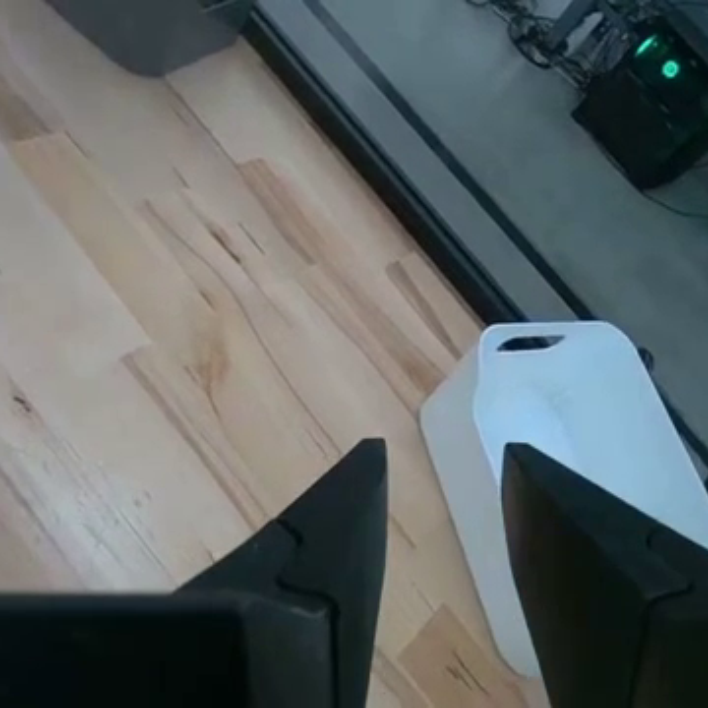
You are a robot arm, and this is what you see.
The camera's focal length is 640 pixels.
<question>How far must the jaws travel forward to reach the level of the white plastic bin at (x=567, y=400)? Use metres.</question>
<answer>0.319 m</answer>
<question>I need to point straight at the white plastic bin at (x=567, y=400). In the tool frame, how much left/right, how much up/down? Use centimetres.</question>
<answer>11.7 cm right / 13.4 cm down</answer>
